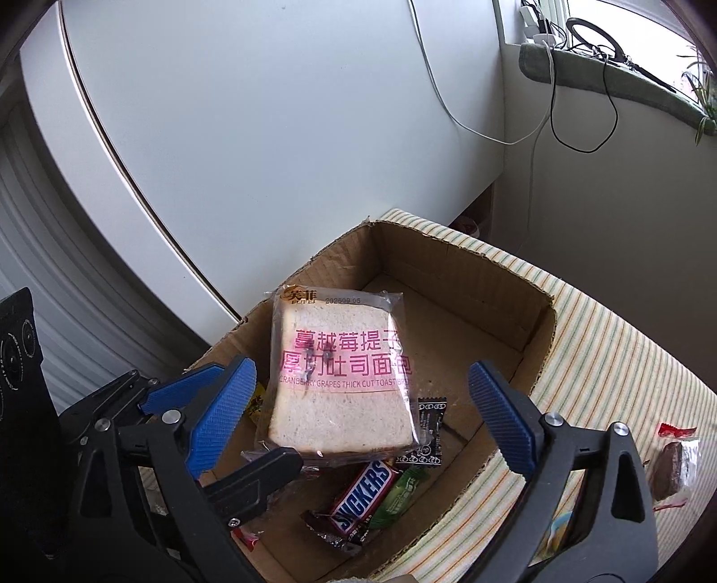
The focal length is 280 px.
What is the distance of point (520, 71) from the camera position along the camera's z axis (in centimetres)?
33.9

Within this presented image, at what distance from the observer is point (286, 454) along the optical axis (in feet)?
0.268

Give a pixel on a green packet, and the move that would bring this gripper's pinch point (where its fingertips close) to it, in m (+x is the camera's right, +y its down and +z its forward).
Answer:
[399,493], offset (0.021, 0.084, -0.005)

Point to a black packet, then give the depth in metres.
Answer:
[428, 431], 0.149 metres

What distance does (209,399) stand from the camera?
0.076 m

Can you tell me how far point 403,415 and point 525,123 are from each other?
0.573 meters

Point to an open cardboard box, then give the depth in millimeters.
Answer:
(533, 328), 159 millimeters

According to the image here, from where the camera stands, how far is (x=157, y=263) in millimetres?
173

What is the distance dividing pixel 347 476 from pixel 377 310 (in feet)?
0.361

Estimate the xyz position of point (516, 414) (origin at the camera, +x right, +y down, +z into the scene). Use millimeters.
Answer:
(50, 42, 71)

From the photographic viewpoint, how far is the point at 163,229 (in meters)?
0.171

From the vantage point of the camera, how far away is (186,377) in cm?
12.6

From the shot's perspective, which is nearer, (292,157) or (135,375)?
(135,375)

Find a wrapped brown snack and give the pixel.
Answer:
[672, 467]

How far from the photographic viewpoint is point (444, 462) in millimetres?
143

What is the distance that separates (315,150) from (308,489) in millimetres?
277

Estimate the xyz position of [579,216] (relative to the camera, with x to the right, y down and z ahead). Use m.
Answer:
(0.465, -0.142, 0.438)

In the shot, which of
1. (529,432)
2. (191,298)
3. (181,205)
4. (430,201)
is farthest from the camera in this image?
(430,201)

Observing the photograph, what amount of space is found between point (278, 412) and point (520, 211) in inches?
25.95

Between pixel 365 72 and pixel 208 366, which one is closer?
pixel 208 366

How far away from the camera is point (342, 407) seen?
5.32 inches

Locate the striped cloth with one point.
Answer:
(605, 323)

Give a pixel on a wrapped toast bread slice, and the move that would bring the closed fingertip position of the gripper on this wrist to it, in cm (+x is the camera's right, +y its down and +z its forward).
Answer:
(341,377), offset (-1.1, 1.5, 1.6)
